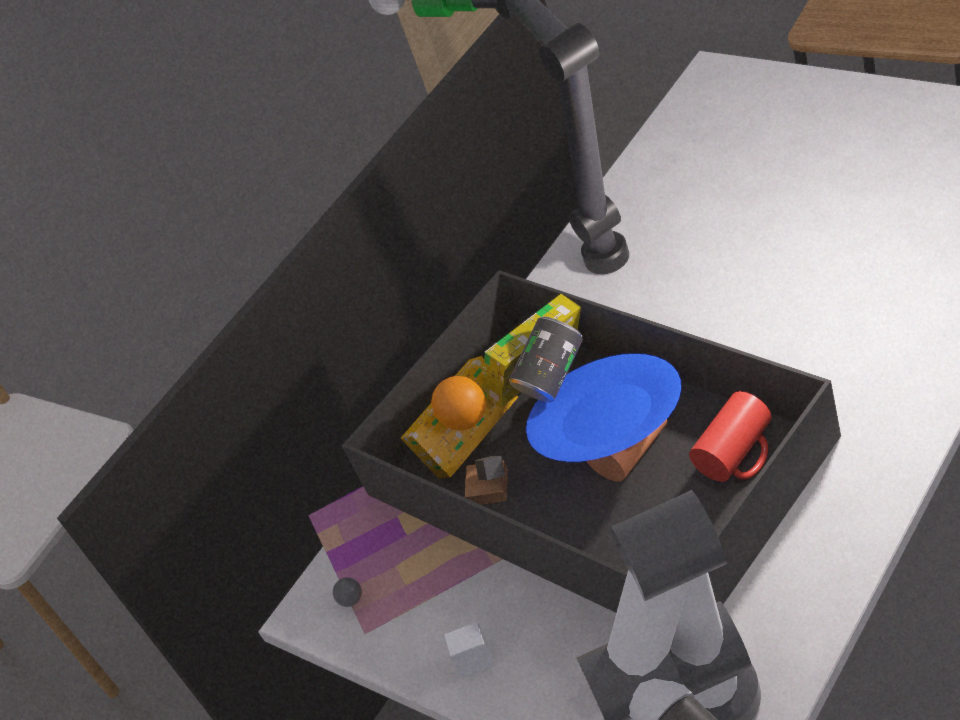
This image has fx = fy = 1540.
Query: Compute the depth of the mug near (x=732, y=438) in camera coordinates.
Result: About 2.14 meters from the camera.
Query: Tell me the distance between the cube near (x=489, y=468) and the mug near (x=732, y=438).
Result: That's roughly 0.36 meters.
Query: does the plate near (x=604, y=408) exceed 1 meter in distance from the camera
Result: Yes.
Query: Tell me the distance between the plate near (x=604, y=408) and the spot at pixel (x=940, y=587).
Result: 1.11 meters
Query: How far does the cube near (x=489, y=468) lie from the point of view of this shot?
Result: It's about 2.26 meters away.
